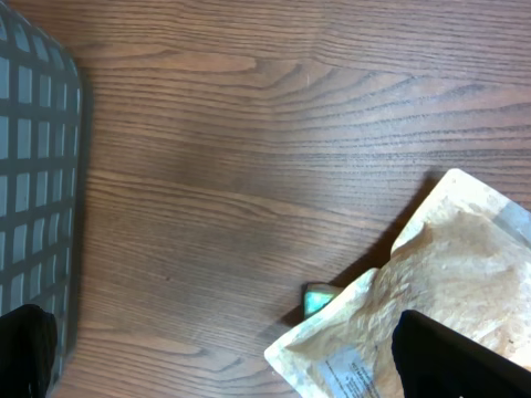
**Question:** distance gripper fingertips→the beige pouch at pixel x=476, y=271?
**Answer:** 22.1 centimeters

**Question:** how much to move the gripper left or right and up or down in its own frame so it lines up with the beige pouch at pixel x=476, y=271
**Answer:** right: 17.0 centimeters and down: 7.4 centimeters

